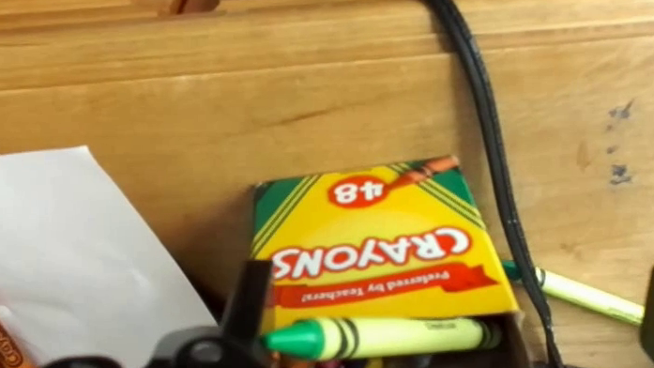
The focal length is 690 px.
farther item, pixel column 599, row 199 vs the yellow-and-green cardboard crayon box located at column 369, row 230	pixel column 599, row 199
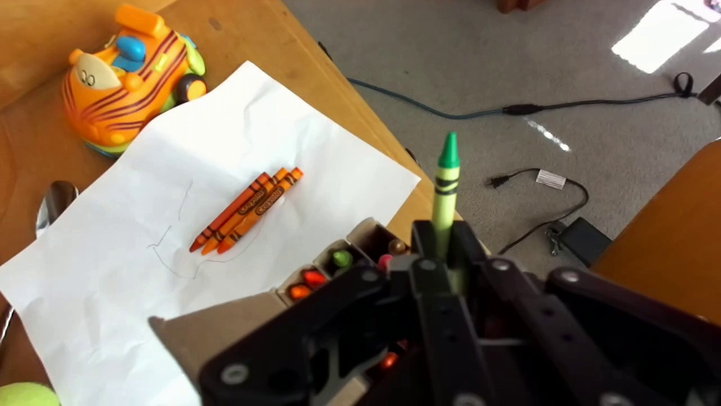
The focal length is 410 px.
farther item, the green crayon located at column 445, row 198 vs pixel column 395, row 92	pixel column 395, row 92
